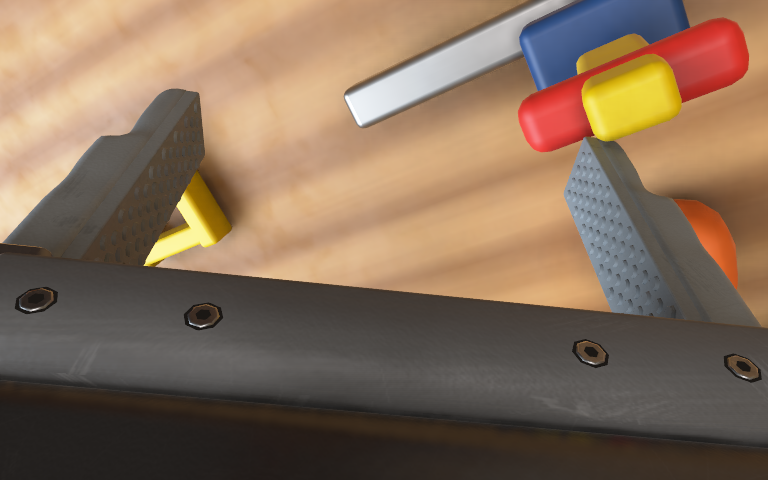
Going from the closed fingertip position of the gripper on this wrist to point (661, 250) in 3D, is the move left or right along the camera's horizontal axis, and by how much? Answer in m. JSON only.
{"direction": "right", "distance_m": 0.056}

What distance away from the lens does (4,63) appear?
13.79 inches

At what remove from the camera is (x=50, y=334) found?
2.62 inches

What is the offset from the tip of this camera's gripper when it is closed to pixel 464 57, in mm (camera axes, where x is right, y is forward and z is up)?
(32, 74, 49)

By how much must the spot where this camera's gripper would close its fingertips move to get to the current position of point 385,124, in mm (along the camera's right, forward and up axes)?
(-1, 141, 35)

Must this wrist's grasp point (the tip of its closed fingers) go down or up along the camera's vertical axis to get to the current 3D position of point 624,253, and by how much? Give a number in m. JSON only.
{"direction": "down", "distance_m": 0.030}

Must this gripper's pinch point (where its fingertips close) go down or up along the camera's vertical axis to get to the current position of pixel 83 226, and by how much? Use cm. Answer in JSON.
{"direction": "down", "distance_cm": 2.5}

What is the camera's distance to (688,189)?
27.6 centimetres

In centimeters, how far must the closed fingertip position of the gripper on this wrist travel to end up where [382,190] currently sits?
15.9

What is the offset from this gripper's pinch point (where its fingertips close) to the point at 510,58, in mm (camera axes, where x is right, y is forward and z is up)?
(50, 69, 47)

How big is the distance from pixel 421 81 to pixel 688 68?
0.119m

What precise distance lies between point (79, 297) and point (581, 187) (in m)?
0.126

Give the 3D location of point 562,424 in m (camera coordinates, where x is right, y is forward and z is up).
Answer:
(0.021, 0.066, -0.022)

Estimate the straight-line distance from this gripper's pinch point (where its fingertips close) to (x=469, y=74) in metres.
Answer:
0.094

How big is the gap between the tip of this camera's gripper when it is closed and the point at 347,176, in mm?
163

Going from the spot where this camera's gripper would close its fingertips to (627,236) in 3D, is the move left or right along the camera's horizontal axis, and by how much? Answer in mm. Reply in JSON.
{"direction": "right", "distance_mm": 52}

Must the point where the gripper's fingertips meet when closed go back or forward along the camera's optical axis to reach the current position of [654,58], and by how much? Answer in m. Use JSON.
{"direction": "back", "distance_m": 0.019}

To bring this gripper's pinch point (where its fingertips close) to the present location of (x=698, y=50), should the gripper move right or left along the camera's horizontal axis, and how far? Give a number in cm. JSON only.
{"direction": "right", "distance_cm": 7.8}

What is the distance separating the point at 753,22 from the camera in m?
0.239

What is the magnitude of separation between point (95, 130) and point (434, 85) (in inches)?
9.15
